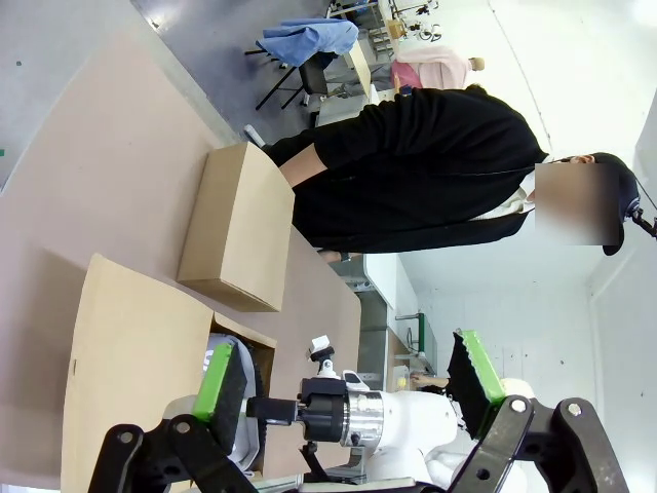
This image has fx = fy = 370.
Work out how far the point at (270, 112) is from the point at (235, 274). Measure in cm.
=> I get 242 cm.
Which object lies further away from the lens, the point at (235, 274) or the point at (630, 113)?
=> The point at (630, 113) is farther.
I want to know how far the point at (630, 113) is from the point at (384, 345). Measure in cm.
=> They're about 290 cm apart.
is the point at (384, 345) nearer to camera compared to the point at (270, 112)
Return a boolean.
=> true
